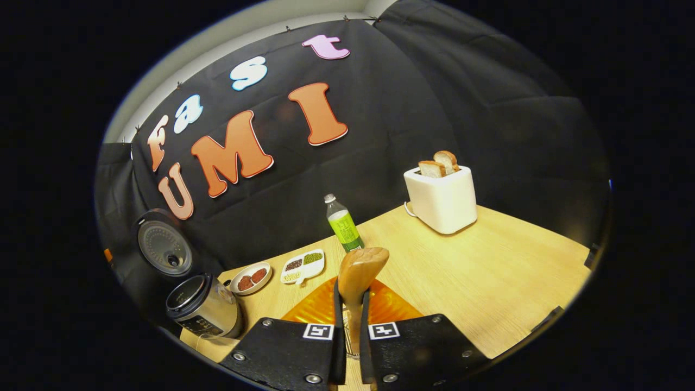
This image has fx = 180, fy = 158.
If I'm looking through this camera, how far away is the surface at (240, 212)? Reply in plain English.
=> In camera coordinates, the surface at (240, 212) has a depth of 643mm.
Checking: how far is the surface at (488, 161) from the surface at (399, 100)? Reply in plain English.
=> Measured in 3D, the distance from the surface at (488, 161) to the surface at (399, 100) is 489mm.
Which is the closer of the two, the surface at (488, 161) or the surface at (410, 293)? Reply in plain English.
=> From the camera's viewpoint, the closer of the surface at (488, 161) and the surface at (410, 293) is the surface at (410, 293).
